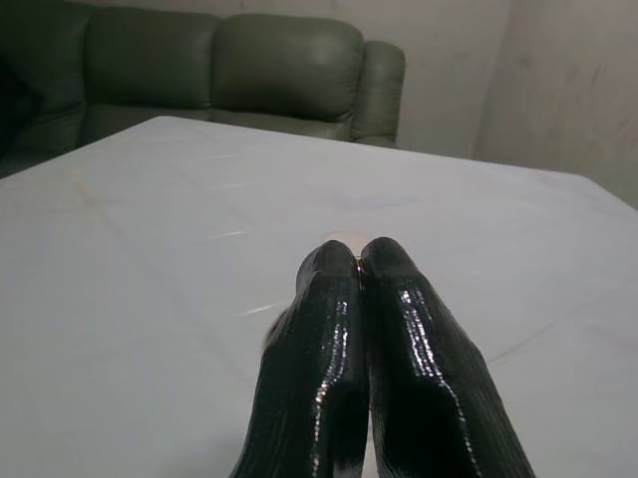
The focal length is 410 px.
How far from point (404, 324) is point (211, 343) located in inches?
7.00

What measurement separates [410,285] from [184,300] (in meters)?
0.210

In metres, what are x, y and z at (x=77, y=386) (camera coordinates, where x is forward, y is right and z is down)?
(0.188, -0.111, 0.071)

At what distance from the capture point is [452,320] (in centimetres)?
6.8

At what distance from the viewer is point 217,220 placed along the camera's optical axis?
14.32 inches

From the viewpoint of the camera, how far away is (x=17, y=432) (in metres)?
0.166

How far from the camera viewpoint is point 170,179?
445 millimetres

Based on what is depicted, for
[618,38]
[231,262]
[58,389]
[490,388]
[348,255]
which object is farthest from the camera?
[618,38]

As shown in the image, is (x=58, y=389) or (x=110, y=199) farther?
(x=110, y=199)

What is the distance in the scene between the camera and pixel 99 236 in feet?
1.039

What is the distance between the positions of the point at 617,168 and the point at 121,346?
92.4cm

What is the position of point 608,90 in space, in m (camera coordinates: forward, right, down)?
(0.851, 0.608, -0.300)

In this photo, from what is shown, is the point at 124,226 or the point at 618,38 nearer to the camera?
the point at 124,226

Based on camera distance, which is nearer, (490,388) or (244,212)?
(490,388)

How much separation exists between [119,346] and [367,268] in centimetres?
18.0

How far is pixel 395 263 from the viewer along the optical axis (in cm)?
8.1

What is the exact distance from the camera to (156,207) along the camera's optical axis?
0.376 metres

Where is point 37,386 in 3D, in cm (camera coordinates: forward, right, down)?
(18.7, -12.8, 7.0)

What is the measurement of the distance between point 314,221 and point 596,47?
91.9 cm

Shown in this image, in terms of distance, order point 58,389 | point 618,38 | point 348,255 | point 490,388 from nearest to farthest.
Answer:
point 490,388 < point 348,255 < point 58,389 < point 618,38

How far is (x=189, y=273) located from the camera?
282mm

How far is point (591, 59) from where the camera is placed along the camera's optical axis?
36.47 inches

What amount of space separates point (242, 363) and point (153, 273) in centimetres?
10.8
